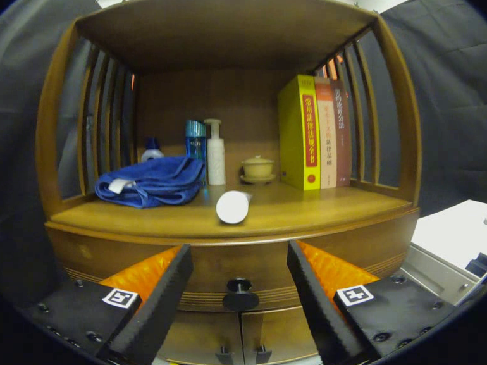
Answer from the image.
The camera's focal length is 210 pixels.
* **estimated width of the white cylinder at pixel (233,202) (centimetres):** 3.9
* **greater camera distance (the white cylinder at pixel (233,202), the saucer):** saucer
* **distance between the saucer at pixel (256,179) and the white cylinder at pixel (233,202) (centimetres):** 29.8
